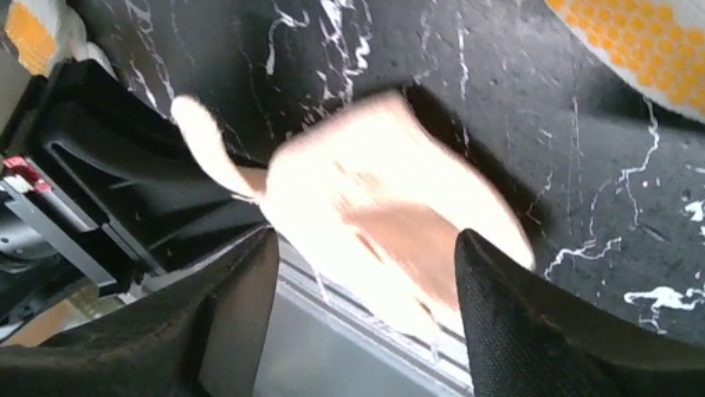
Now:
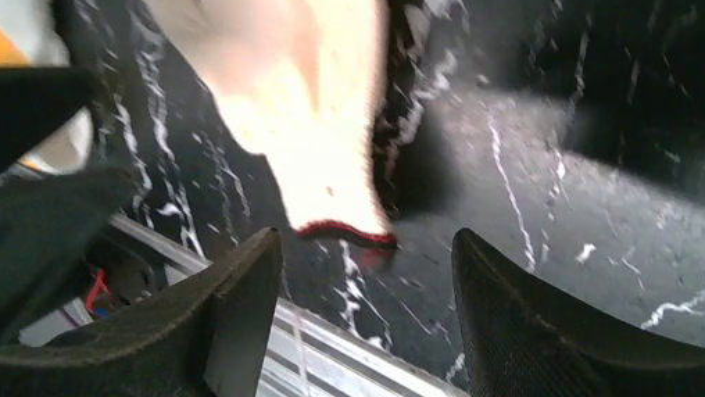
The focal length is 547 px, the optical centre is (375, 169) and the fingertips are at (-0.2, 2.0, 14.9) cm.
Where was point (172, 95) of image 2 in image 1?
[170, 63]
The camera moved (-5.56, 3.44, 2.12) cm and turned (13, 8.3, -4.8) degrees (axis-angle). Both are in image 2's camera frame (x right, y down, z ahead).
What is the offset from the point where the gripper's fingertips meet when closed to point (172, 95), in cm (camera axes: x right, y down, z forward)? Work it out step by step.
In image 1: (170, 63)
Lens distortion: small
With the camera's turn undone = (170, 63) rotated by (-13, -8.3, 4.8) degrees = (84, 165)
Disparity in x = 84 - 172 = -88 px
Pixels from centre = 84 - 375 = -291 px
Depth = (focal length * move right - pixels from centre * move ahead) / disparity = (547 * (-5.56) - (-291) * 2.12) / (-88) = (-3041.32 - (-616.92)) / (-88) = -2424.4 / (-88) = 27.6 cm
Right of the camera = (x - centre x) * depth / focal length = (172 - 375) * 27.6 / 547 = -10.2 cm
Down from the camera = (y - centre y) * depth / focal length = (95 - 169) * 27.6 / 547 = -3.7 cm
Offset = (right, down, depth) - fingertips = (-10.2, -3.7, 27.6) - (-0.2, 2.0, 14.9) = (-10.0, -5.7, 12.7) cm
Between the fingers? no
